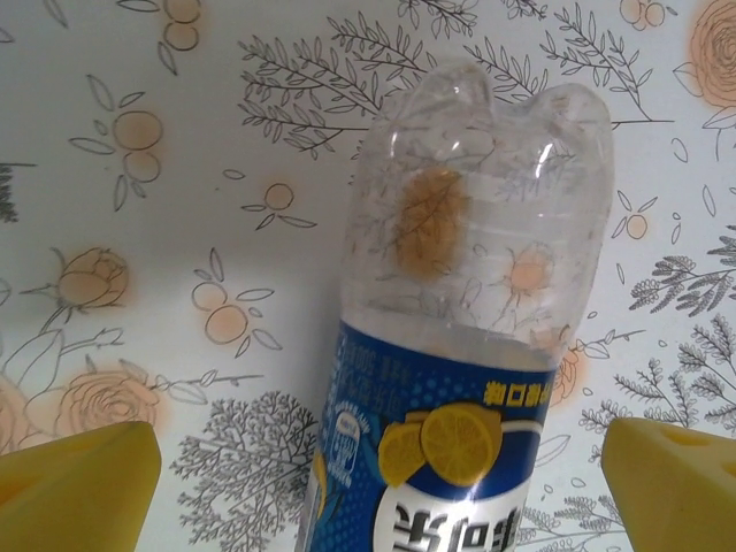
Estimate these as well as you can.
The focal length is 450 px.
Distance from the jaw tips to the blue-labelled bottle located at (460, 345) along the approach axis, in cm?
0.9 centimetres
How far do the fingertips need to slide left or right to match up with the blue-labelled bottle located at (460, 345), in cm?
Right by 1.7 centimetres
